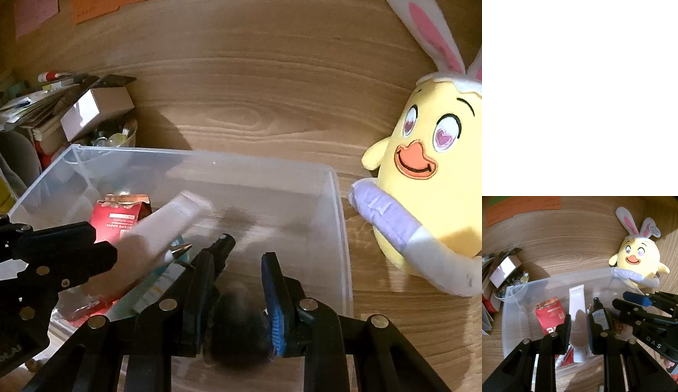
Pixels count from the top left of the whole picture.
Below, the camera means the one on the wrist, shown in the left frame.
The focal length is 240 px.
[request] As seen in the photo, which lies farther from the camera: the white tube located at (166,227) or the spot at pixel (49,116)?
[reply] spot at pixel (49,116)
[request] What is the distance between the camera and the spot at pixel (169,38) in m?
[reply] 0.214
[request] between the spot at pixel (278,380) and the spot at pixel (347,87) which is further from camera
[reply] spot at pixel (347,87)
[request] camera to the spot at pixel (322,203) distance pls
Give it in m.
[reply] 0.175
[request] Depth to the spot at pixel (185,249), please. Give it in m.
[reply] 0.166
